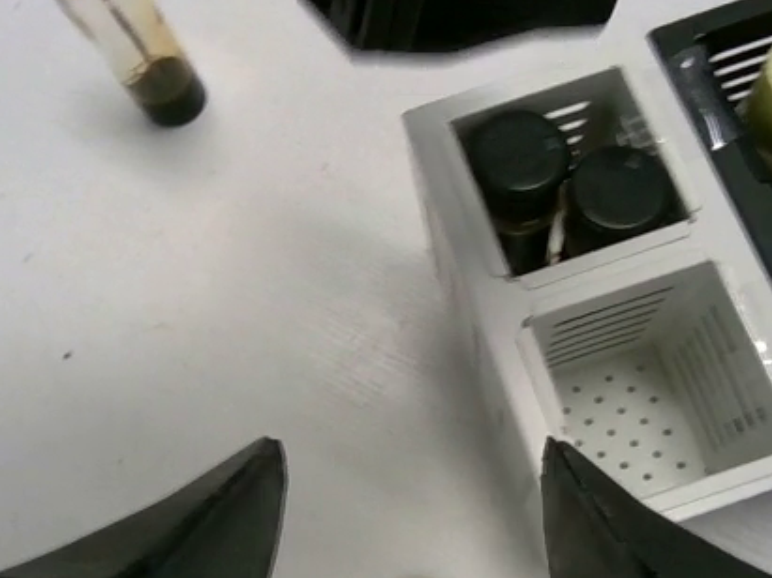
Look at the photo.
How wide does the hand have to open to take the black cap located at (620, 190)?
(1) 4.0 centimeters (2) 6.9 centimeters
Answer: 1
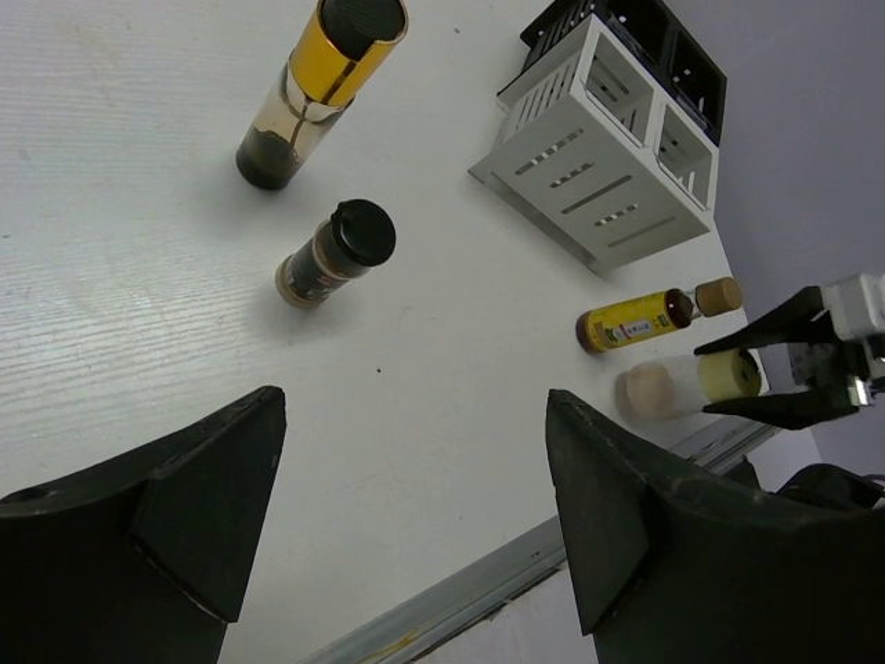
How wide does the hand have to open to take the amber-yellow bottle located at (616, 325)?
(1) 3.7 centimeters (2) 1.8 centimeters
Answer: 1
